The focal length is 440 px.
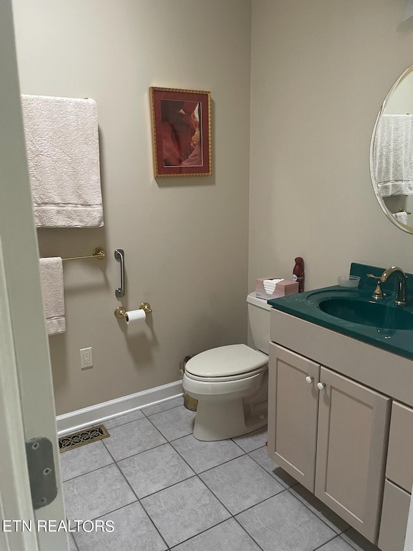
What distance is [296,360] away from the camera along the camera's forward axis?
180 centimetres

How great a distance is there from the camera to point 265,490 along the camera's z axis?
1.99m

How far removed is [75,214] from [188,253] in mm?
754

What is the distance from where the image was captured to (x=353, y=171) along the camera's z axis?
211cm

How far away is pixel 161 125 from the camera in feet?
7.92

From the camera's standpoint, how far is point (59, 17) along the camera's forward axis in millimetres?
2064

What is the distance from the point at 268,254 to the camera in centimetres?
273

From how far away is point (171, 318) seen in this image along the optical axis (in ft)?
8.86

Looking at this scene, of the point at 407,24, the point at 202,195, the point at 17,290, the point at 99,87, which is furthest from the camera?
the point at 202,195

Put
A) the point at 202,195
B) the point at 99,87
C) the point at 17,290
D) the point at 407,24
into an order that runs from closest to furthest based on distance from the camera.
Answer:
the point at 17,290
the point at 407,24
the point at 99,87
the point at 202,195

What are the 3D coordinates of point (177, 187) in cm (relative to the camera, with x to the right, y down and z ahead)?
(-17, -51, 256)

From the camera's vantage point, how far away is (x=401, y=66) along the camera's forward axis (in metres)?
1.84

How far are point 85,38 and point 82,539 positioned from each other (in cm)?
226

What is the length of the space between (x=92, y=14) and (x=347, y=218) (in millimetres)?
1600

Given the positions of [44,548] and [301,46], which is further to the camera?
[301,46]

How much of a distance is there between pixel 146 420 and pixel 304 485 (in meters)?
1.06

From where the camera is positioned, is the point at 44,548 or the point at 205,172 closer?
the point at 44,548

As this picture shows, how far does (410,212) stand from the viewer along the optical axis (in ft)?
6.16

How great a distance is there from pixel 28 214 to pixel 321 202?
6.58 ft

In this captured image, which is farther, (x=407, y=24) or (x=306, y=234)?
(x=306, y=234)

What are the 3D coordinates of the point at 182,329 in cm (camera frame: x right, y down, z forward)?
(-15, 34, 275)

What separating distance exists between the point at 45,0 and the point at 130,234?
3.84 ft

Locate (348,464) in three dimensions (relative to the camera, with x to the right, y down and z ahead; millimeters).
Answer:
(530, 706, 1636)
